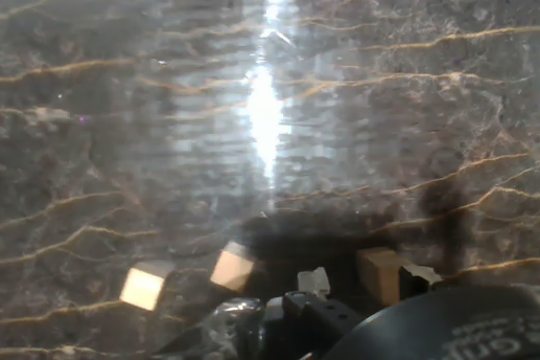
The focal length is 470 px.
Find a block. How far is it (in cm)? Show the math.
Pixel: (147, 274)
Endpoints: (134, 305), (155, 260)
Size in pixels = sqrt((155 - 134)**2 + (305 - 260)**2) = 50 px
Physical size ~ 3.1 cm
Distance from the camera = focal length * physical size / size in pixels = 470 * 3.1 / 50 = 29.1 cm
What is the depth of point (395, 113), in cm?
29.8
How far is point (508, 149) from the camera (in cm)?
30.1
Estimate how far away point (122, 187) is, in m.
0.293
